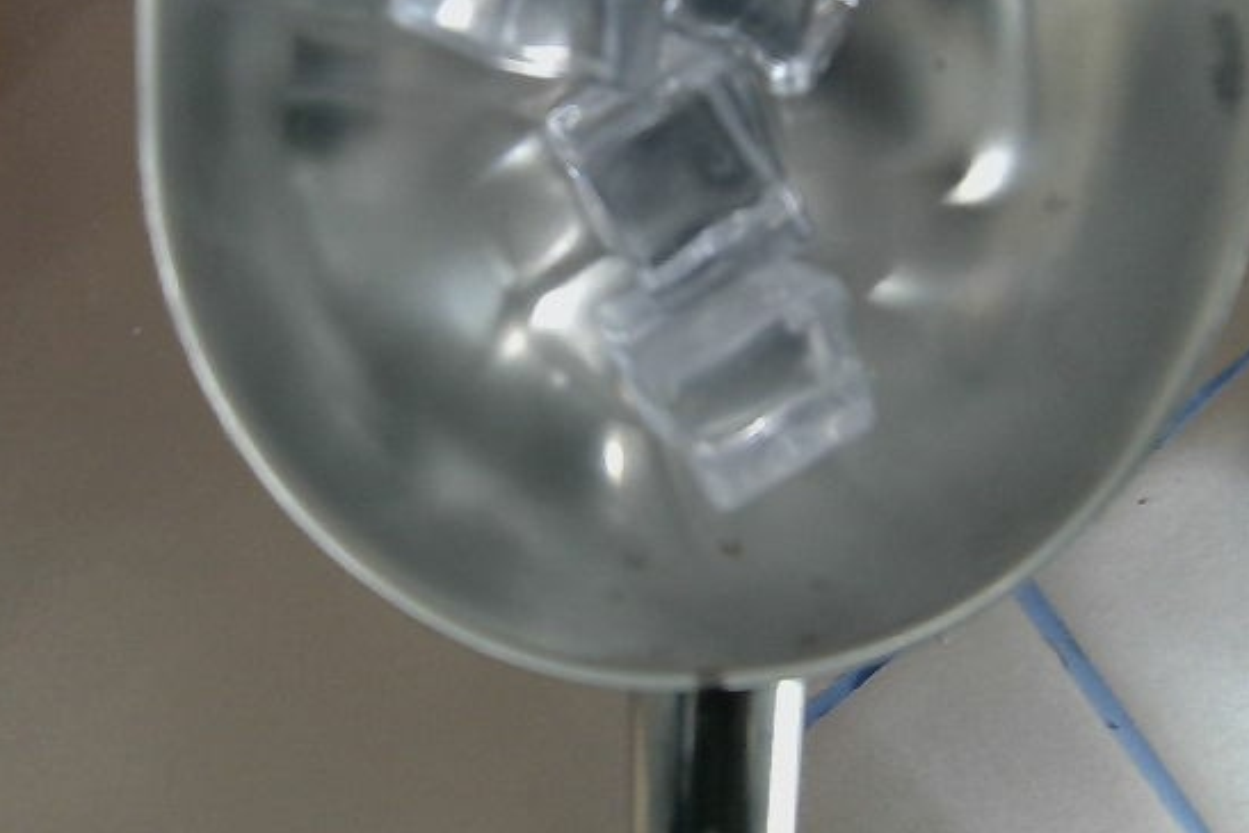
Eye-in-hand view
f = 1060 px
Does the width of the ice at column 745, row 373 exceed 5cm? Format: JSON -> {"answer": false}
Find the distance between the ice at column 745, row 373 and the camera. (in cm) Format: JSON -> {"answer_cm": 12.2}
